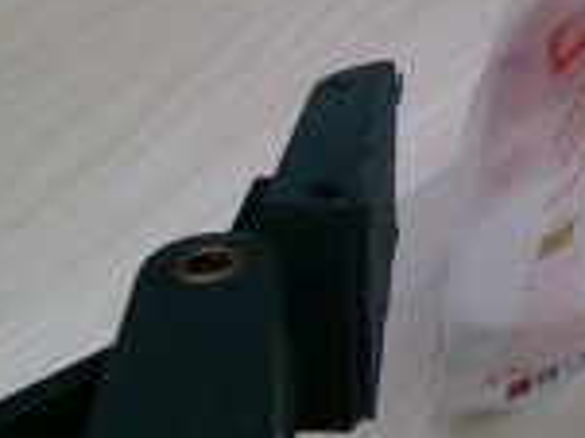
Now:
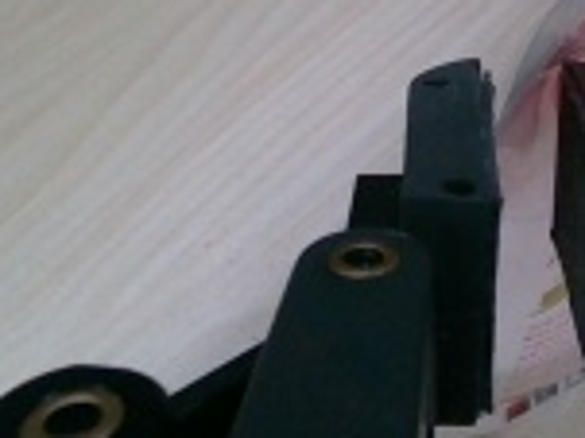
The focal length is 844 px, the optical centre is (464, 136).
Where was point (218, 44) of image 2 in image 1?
[268, 53]
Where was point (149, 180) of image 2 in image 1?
[195, 169]
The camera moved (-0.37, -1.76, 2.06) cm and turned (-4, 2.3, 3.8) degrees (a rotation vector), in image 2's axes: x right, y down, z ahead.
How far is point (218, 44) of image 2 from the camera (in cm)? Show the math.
In image 1: (268, 53)
Lens distortion: small
Corrected for the turn = (268, 53) rotated by (4, -2.3, -3.8) degrees = (223, 6)
Parallax in y = 6 - 44 = -38 px
Pixels from centre = 6 - 136 = -130 px
Depth = (focal length * move down - pixels from centre * move ahead) / parallax = (844 * (-1.76) - (-130) * 2.06) / (-38) = (-1485.44 - (-267.8)) / (-38) = -1217.64 / (-38) = 32.0 cm
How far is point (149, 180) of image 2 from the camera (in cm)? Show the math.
In image 1: (195, 169)
Lens distortion: small
Corrected for the turn = (195, 169) rotated by (4, -2.3, -3.8) degrees = (158, 129)
Parallax in y = 129 - 180 = -51 px
Pixels from centre = 129 - 136 = -7 px
Depth = (focal length * move down - pixels from centre * move ahead) / parallax = (844 * (-1.76) - (-7) * 2.06) / (-51) = (-1485.44 - (-14.42)) / (-51) = -1471.02 / (-51) = 28.8 cm
